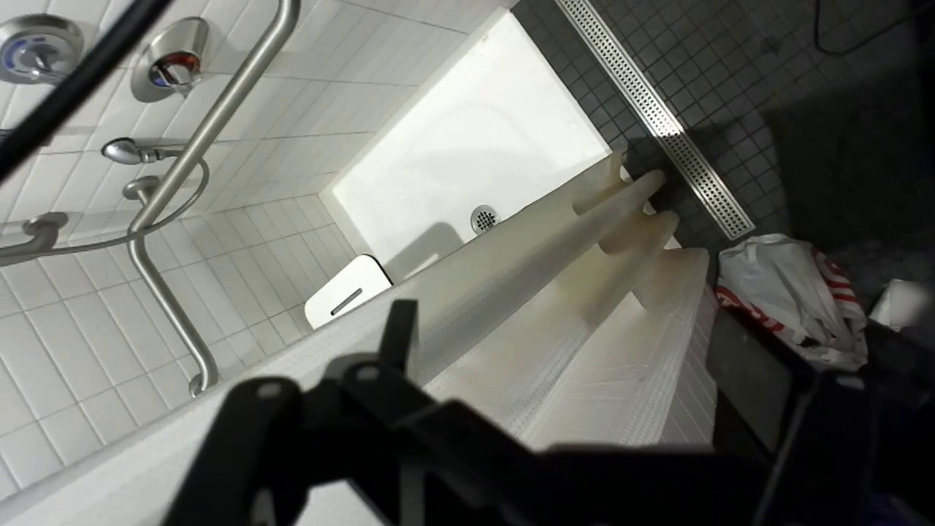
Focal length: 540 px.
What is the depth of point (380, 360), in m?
0.120
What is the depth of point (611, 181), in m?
1.458
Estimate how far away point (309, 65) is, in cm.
126.3
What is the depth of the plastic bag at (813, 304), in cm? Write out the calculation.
Actual size ~ 41.3 cm
Edges: (727, 249), (864, 338)
Apparent size = sqrt((864 - 727)**2 + (338 - 249)**2) = 163 px
Distance from the camera = focal length * actual size / apparent size = 540 * 41.3 / 163 = 136.8 cm
